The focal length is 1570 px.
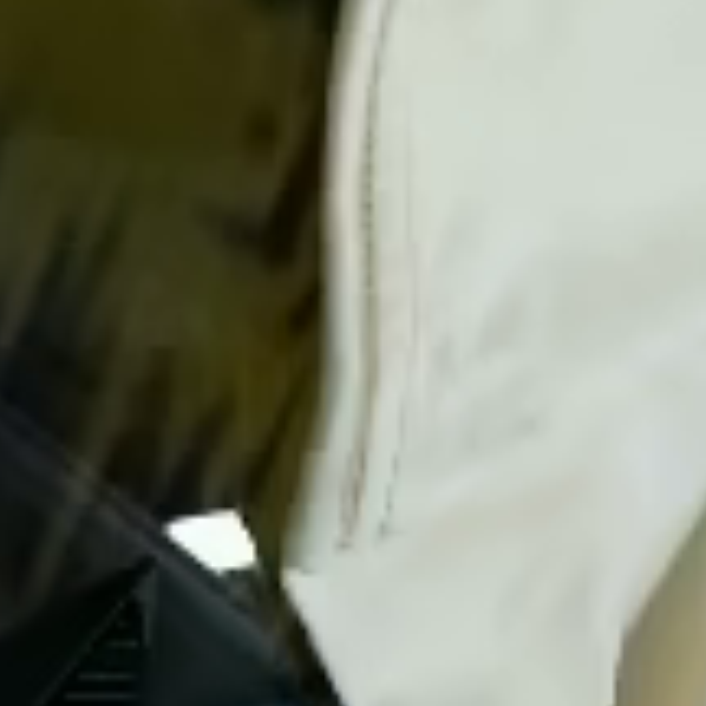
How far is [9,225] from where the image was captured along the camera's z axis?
0.227m

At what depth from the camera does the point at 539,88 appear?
30.1 centimetres

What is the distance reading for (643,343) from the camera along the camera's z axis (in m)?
0.388

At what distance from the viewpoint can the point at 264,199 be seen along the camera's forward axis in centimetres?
26.2

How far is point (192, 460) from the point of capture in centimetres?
28.4

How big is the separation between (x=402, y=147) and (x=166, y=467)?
0.071 metres

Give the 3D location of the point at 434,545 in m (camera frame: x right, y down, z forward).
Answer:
(0.018, 0.043, 0.349)

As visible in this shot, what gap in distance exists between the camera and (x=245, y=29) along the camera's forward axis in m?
0.240

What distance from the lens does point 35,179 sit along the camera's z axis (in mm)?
226

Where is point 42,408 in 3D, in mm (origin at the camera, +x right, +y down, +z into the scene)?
(-49, 9, 251)

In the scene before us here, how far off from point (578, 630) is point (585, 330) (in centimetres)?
8.5

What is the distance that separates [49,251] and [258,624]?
117mm

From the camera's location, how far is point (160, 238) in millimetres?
250

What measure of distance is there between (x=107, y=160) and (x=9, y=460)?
5.2 centimetres

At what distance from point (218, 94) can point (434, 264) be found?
0.256ft

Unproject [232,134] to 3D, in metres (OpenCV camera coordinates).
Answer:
(-0.019, -0.035, 0.250)

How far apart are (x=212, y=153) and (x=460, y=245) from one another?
7.7 cm

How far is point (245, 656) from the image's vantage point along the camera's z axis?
327 millimetres
